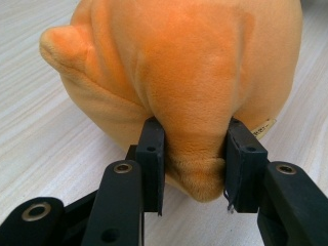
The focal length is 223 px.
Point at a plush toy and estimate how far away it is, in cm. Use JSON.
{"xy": [192, 77], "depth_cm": 7.8}
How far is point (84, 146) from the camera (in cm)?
16.0
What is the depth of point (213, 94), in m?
0.080
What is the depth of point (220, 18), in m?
0.090
